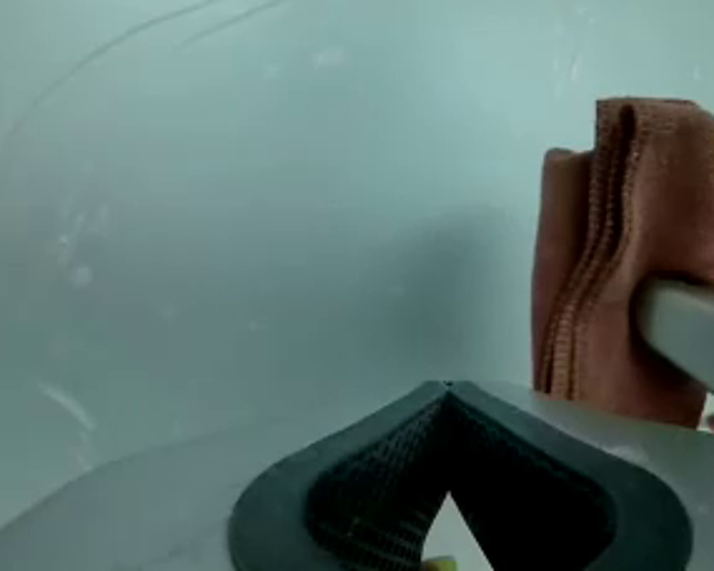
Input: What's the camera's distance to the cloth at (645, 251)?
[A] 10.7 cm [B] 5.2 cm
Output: A
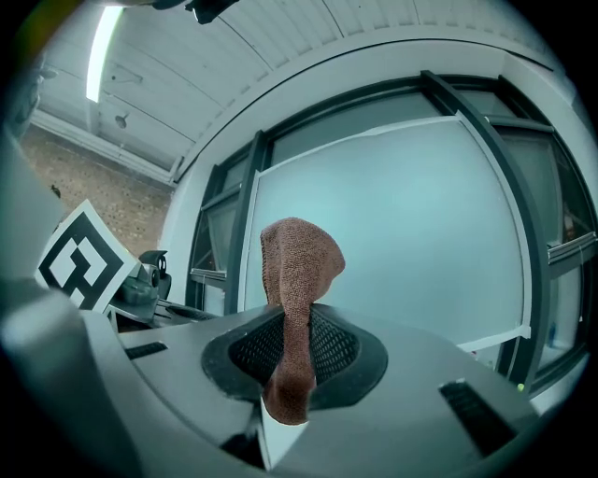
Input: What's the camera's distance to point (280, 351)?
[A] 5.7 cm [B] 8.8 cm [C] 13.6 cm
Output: B
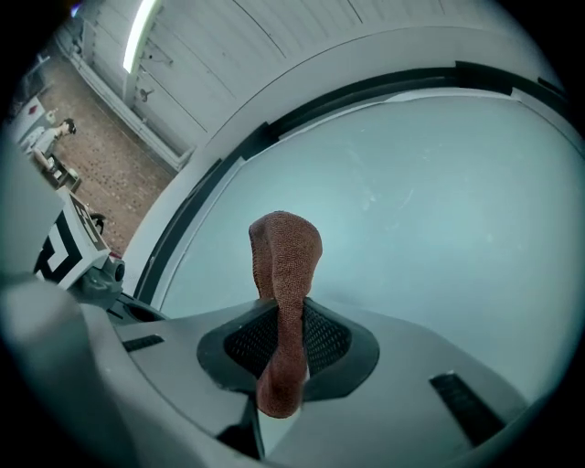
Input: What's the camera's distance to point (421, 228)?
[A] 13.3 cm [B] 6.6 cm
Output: A
